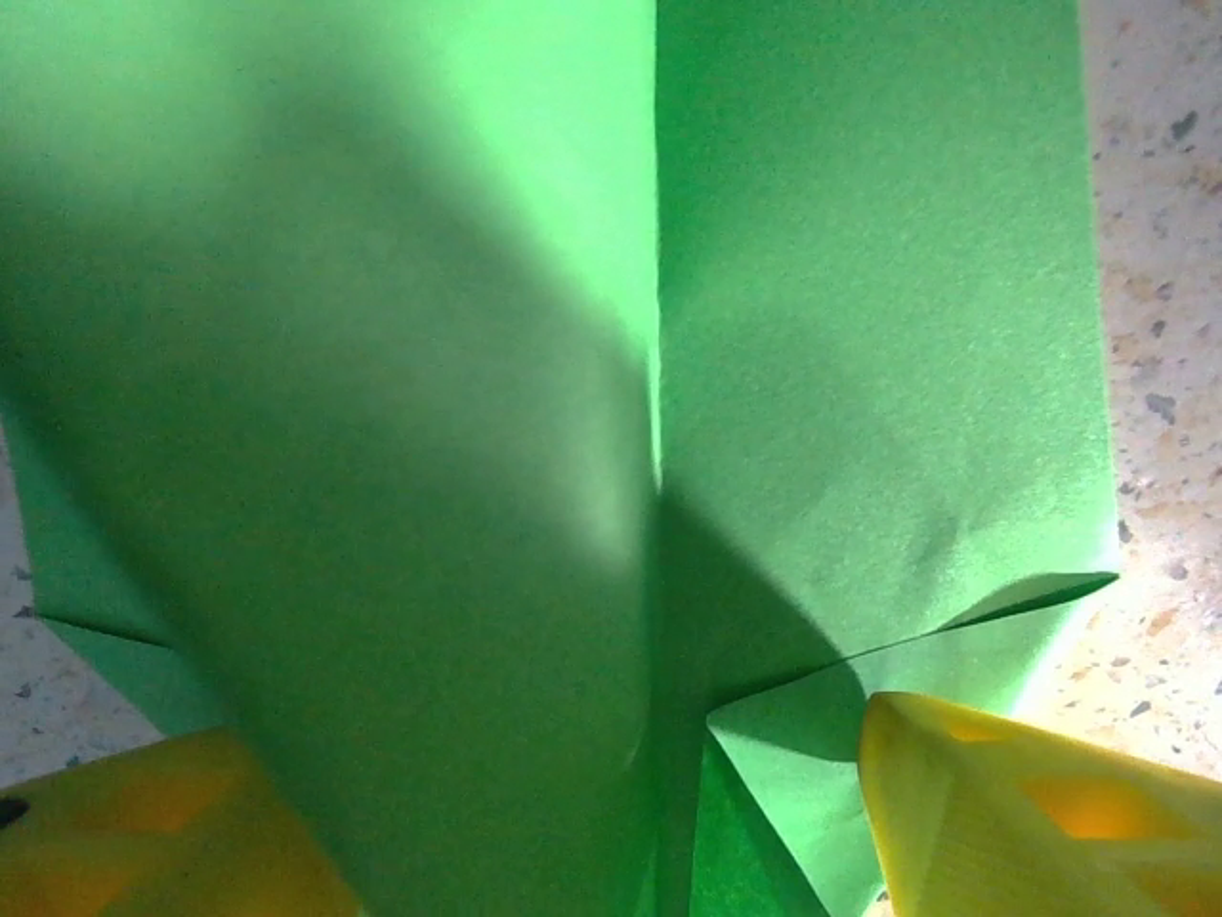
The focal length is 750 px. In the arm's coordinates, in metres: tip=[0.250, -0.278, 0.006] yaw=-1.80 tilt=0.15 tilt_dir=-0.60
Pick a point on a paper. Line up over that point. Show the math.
Paper: pixel (354, 449)
Where the gripper would land: (621, 730)
Error right in the picture ≈ -0.028 m
Error up in the picture ≈ 0.039 m
Picture right, in the arm's axes = (cos(yaw), sin(yaw)) = (cos(-1.80), sin(-1.80)) = (-0.227, -0.974)
Picture up, in the arm's axes = (-sin(yaw), cos(yaw)) = (0.974, -0.227)
Move = error right * picture right + error up * picture up = -0.028 * (-0.227, -0.974) + 0.039 * (0.974, -0.227) = (0.044, 0.018) m
Goal = tip + move = (0.250, -0.278) + (0.044, 0.018) = (0.294, -0.260) m
Distance to move = sqrt(0.044^2 + 0.018^2) = 0.048 m
Lined up already (within 0.02 m)? 0.048 >= 0.02, so no
